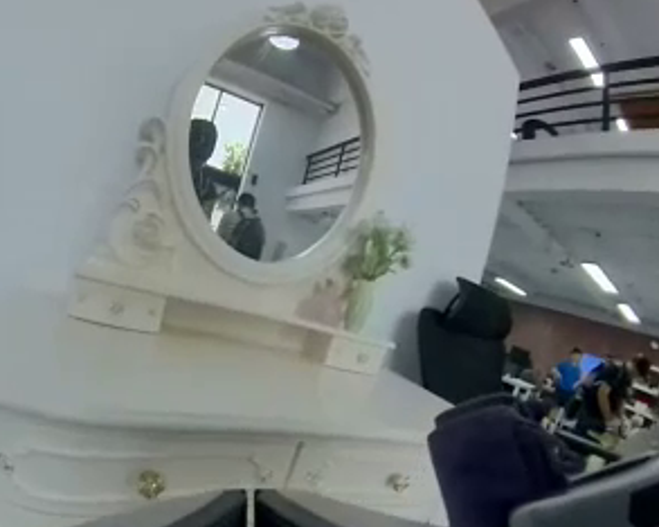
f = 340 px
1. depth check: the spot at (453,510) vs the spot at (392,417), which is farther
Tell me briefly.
Looks like the spot at (392,417).
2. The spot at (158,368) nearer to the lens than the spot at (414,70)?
Yes
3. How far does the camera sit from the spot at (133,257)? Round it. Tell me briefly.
Its depth is about 63 cm.
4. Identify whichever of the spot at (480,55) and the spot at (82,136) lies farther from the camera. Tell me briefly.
The farther one is the spot at (480,55).
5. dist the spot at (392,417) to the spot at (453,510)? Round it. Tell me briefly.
42 cm
